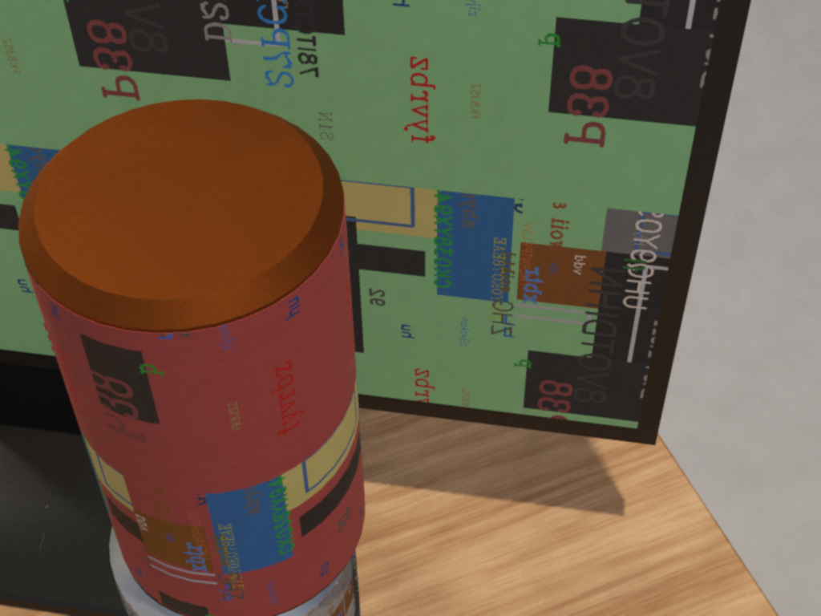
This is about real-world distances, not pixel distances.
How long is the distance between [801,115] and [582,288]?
1754 millimetres

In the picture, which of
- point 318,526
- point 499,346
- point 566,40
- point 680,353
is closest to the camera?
point 318,526

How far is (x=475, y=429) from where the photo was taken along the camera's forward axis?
66.6 cm

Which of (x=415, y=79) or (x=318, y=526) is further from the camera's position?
(x=415, y=79)

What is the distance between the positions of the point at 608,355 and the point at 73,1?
241 millimetres

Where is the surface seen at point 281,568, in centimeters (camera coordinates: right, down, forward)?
(-3.1, 6.3, 32.2)

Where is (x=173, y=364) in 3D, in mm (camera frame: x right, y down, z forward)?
(-46, 11, 258)

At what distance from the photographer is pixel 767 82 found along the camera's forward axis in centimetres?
219.3

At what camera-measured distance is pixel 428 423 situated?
0.669 meters

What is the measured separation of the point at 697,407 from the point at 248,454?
1531mm

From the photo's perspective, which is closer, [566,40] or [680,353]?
[566,40]

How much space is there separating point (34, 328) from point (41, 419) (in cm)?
8.7

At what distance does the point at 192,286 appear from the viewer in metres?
0.252

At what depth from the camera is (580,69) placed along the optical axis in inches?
16.81

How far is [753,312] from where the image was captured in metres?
1.864

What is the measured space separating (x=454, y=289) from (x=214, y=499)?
0.235 meters

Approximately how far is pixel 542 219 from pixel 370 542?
0.697 feet

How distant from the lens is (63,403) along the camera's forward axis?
2.089 feet

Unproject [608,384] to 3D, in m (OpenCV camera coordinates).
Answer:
(0.081, 0.031, 0.543)

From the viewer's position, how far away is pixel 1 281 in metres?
0.558

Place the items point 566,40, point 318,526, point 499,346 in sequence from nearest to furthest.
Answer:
point 318,526, point 566,40, point 499,346

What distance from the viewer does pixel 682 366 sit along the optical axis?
1.802m
